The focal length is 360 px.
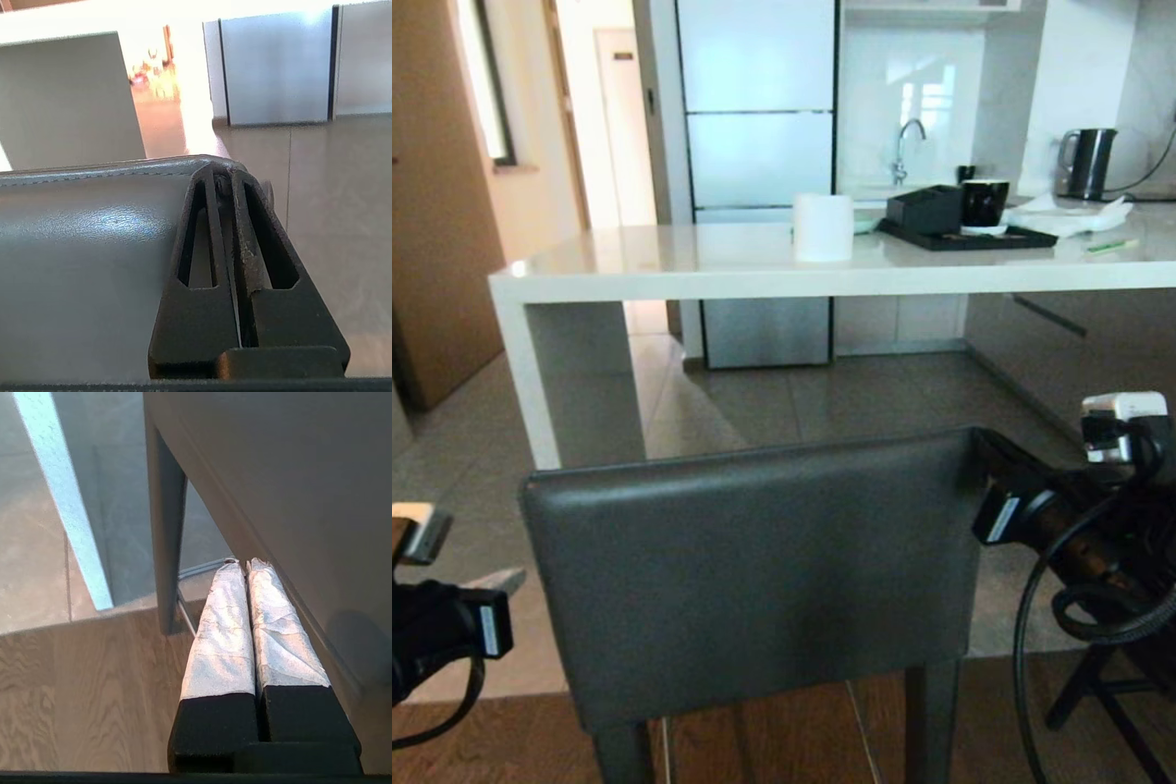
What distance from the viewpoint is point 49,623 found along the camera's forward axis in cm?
84.0

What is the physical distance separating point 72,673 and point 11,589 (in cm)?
27.6

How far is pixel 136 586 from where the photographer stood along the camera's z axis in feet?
2.980

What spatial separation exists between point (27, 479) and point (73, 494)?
0.645m

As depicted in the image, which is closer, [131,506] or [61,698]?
[61,698]

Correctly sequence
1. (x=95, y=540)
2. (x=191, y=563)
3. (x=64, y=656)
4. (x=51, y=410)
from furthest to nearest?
1. (x=191, y=563)
2. (x=64, y=656)
3. (x=95, y=540)
4. (x=51, y=410)

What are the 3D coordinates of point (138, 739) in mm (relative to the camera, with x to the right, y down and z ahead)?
(-115, 308, 718)

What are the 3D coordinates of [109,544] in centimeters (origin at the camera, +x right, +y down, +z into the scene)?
(-23.4, -11.8, 97.6)

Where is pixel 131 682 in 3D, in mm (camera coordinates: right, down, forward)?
(-139, 206, 777)

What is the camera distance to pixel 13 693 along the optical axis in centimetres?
75.2

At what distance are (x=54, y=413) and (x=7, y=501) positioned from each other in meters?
0.695

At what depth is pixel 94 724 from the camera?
728 mm

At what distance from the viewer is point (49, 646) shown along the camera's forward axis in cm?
81.0

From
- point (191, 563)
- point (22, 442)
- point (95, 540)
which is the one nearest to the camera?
point (95, 540)

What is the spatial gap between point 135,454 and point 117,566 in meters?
0.468

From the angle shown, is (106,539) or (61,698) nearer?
(61,698)

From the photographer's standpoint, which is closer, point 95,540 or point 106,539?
point 95,540

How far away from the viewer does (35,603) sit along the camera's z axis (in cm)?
86.5

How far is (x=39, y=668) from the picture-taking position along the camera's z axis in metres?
0.784

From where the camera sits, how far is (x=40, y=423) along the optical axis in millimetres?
457

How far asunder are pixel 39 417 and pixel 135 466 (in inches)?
28.98

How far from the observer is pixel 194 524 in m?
1.047

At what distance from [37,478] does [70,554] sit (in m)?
0.319
